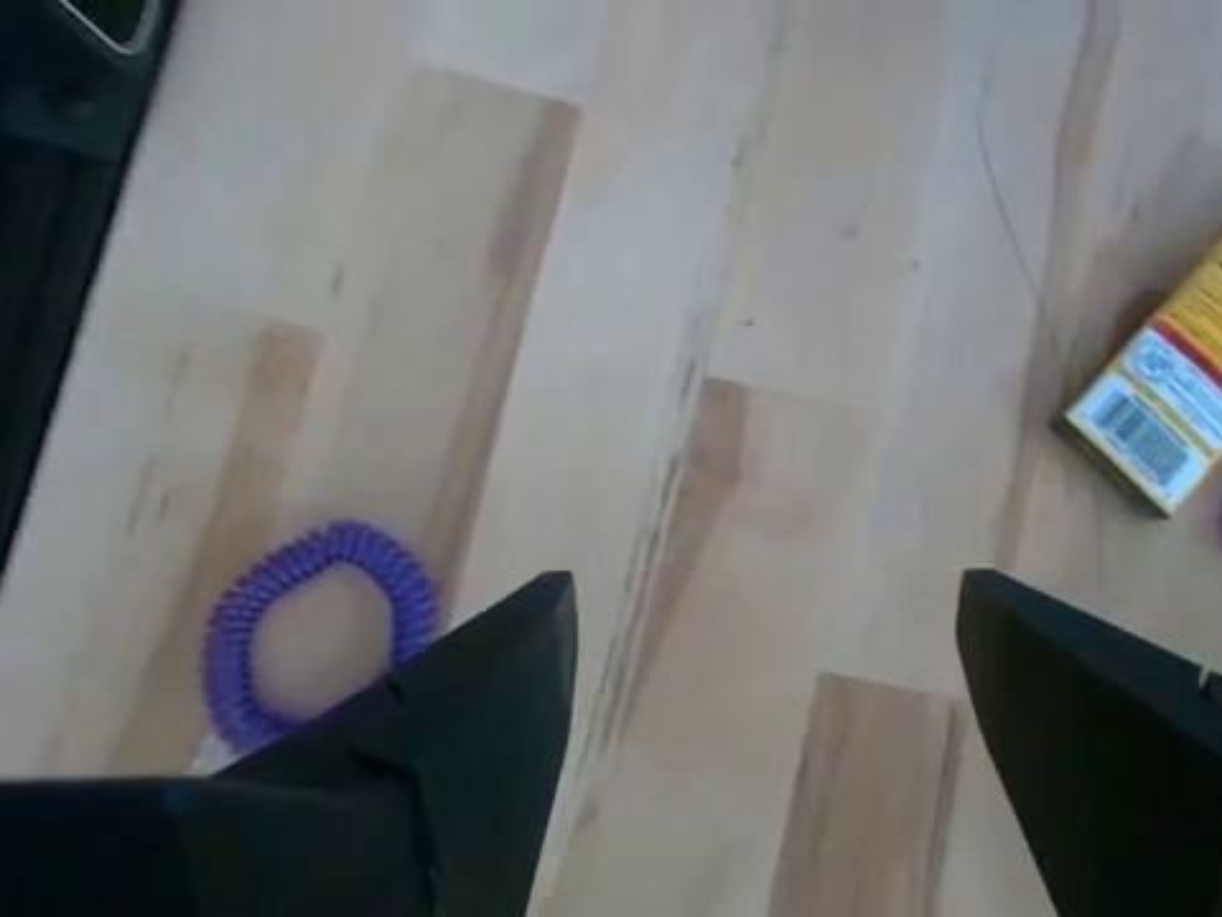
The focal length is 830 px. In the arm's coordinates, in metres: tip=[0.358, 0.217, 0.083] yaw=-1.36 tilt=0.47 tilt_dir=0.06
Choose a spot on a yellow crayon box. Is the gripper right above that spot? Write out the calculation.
Yellow crayon box: at (1157, 419)
Where the gripper would land: (722, 574)
Gap right in the picture: about 0.107 m
Gap up in the picture: about 0.038 m
Picture right, in the arm's axes = (cos(yaw), sin(yaw)) = (cos(-1.36), sin(-1.36)) = (0.209, -0.978)
Picture up, in the arm's axes = (-sin(yaw), cos(yaw)) = (0.978, 0.209)
Move = gap right * picture right + gap up * picture up = 0.107 * (0.209, -0.978) + 0.038 * (0.978, 0.209) = (0.060, -0.097) m
Goal = tip + move = (0.358, 0.217) + (0.060, -0.097) = (0.418, 0.120) m
Distance to move = sqrt(0.060^2 + (-0.097)^2) = 0.114 m
Lined up (within 0.02 m)? 0.114 >= 0.02, so no
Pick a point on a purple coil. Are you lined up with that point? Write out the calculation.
Purple coil: at (347, 543)
Where the gripper would land: (722, 574)
Gap right in the picture: about -0.084 m
Gap up in the picture: about 0.007 m
Picture right, in the arm's axes = (cos(yaw), sin(yaw)) = (cos(-1.36), sin(-1.36)) = (0.209, -0.978)
Picture up, in the arm's axes = (-sin(yaw), cos(yaw)) = (0.978, 0.209)
Move = gap right * picture right + gap up * picture up = -0.084 * (0.209, -0.978) + 0.007 * (0.978, 0.209) = (-0.011, 0.084) m
Goal = tip + move = (0.358, 0.217) + (-0.011, 0.084) = (0.347, 0.301) m
Distance to move = sqrt((-0.011)^2 + 0.084^2) = 0.085 m
Lined up (within 0.02 m)? 0.085 >= 0.02, so no
